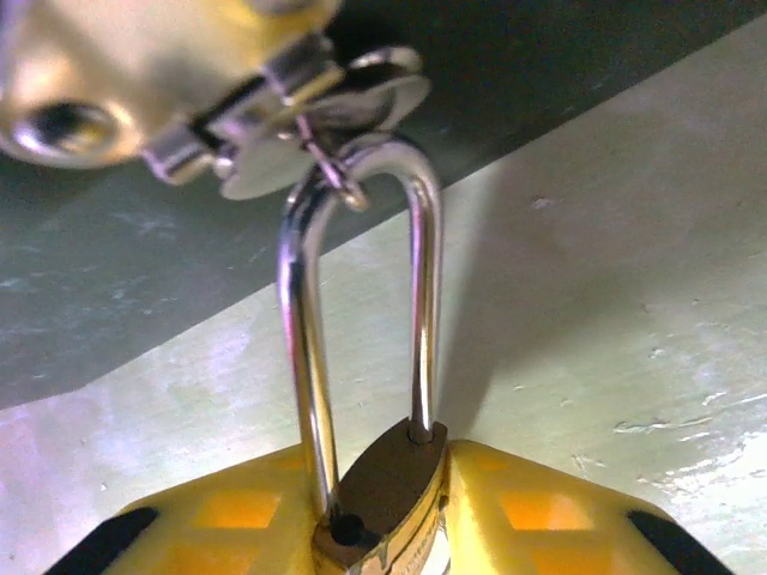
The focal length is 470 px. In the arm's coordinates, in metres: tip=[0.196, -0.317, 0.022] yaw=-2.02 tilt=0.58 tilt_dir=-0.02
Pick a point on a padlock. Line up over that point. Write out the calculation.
Padlock: pixel (376, 514)
Going straight down, the gripper lands at: (388, 434)
Error right in the picture ≈ 0.004 m
Error up in the picture ≈ -0.007 m
Picture right, in the arm's axes = (cos(yaw), sin(yaw)) = (cos(-2.02), sin(-2.02)) = (-0.434, -0.901)
Picture up, in the arm's axes = (-sin(yaw), cos(yaw)) = (0.901, -0.434)
Move = error right × picture right + error up × picture up = 0.004 × (-0.434, -0.901) + (-0.007) × (0.901, -0.434) = (-0.008, -0.001) m
Goal = tip + move = (0.196, -0.317) + (-0.008, -0.001) = (0.188, -0.318) m
Length of the move = √((-0.008)² + (-0.001)²) = 0.008 m
Already lined up (within 0.02 m)? 0.008 < 0.02, so yes
